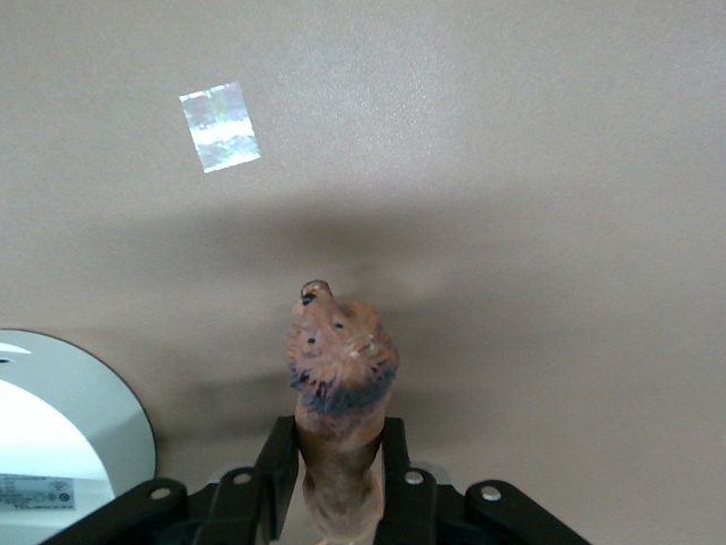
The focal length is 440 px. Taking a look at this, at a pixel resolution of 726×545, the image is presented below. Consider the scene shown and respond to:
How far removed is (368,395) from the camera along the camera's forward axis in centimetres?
12.4

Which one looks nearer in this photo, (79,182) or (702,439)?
(79,182)

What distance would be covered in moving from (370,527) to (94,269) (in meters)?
0.150

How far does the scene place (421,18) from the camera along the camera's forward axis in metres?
0.168

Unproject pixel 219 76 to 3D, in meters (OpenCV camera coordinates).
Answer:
(-0.055, -0.075, 0.169)

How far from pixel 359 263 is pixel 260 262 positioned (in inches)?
1.64

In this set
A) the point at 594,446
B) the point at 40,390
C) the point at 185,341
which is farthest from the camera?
the point at 594,446

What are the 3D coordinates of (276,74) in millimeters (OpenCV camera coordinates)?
(-33, -76, 170)

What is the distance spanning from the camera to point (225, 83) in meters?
0.170

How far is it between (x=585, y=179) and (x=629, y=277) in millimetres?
50

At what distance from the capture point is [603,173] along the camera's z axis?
0.185m

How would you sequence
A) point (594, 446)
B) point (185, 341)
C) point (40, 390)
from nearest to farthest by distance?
point (40, 390), point (185, 341), point (594, 446)

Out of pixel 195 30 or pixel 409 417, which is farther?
pixel 409 417

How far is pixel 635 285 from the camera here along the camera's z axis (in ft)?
0.644

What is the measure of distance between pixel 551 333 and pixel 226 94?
0.561 ft

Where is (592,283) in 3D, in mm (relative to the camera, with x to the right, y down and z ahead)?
(102, 5, 195)

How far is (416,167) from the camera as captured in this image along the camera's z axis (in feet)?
0.592

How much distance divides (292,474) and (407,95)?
148 mm

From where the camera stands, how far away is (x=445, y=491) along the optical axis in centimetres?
11.9

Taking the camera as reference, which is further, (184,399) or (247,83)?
(184,399)

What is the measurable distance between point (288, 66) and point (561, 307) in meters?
0.153

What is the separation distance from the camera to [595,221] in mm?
189

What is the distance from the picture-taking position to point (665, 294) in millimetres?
198
